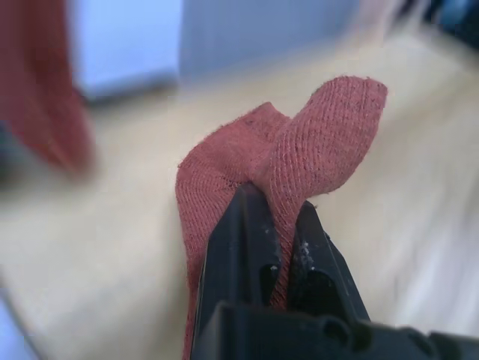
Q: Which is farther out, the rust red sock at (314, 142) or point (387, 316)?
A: point (387, 316)
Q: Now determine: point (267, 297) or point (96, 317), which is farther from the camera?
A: point (96, 317)
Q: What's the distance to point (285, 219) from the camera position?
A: roughly 2.8 inches
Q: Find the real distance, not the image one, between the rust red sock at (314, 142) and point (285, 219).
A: roughly 0.8 inches
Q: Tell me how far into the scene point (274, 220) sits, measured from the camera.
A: roughly 2.8 inches
